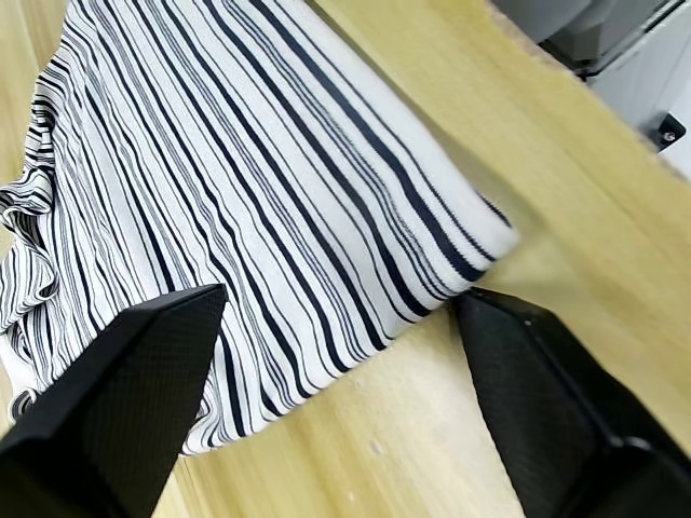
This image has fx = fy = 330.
Is the distance from the camera to the T-shirt at (x=324, y=204) smaller than the distance from the camera to the spot at pixel (x=130, y=67)?
yes
Depth check: which is nearer the camera, the spot at pixel (x=344, y=235) or the spot at pixel (x=590, y=146)?
the spot at pixel (x=590, y=146)
Which of the spot at pixel (x=103, y=60) and the spot at pixel (x=153, y=326) is at the greater distance from the camera?
the spot at pixel (x=103, y=60)
depth of the spot at pixel (x=405, y=394)
around 3.9 inches
Guess how far the spot at pixel (x=545, y=157) is from the lens.
around 3.1 inches
